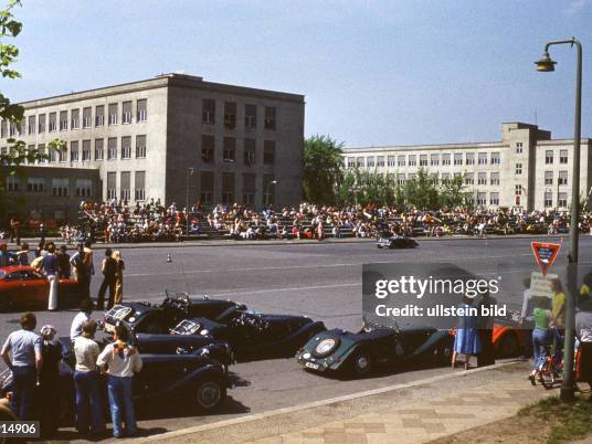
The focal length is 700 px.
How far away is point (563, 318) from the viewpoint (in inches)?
561

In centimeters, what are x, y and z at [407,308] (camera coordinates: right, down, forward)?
(289, 225, 1823)

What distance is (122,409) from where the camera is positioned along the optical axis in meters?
10.7

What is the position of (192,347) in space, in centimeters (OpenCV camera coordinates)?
(-189, 229, 1284)

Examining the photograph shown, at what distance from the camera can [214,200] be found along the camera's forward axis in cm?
6619

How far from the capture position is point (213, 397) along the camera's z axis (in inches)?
462

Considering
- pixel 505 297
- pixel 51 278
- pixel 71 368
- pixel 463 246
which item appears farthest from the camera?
pixel 463 246

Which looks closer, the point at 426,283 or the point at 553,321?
the point at 553,321

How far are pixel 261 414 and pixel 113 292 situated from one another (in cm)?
1133

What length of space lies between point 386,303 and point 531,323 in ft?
17.6

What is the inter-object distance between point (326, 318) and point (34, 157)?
12965mm

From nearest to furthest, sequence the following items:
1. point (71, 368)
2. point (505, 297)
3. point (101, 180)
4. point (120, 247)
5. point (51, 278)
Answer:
point (71, 368)
point (51, 278)
point (505, 297)
point (120, 247)
point (101, 180)

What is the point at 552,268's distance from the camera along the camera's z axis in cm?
3786

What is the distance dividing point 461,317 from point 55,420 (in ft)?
26.9

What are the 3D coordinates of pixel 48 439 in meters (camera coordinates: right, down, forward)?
(-3.60, 3.16, 10.23)

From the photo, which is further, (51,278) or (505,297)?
(505,297)

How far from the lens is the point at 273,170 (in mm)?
70395

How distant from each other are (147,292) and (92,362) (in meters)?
14.2

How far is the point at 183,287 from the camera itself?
25.8m

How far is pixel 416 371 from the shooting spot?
592 inches

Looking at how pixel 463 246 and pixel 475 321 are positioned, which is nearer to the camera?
pixel 475 321

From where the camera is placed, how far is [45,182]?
193 feet

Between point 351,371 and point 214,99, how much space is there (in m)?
53.9
